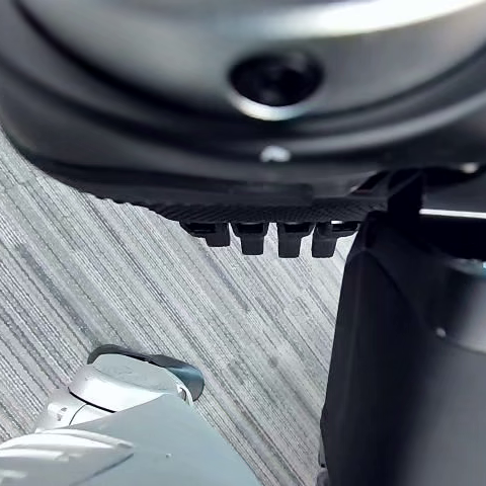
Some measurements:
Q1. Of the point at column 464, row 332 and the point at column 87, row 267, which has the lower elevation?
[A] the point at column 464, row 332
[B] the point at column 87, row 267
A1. B

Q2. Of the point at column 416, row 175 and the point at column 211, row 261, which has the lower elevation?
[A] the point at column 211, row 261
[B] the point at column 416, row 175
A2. A

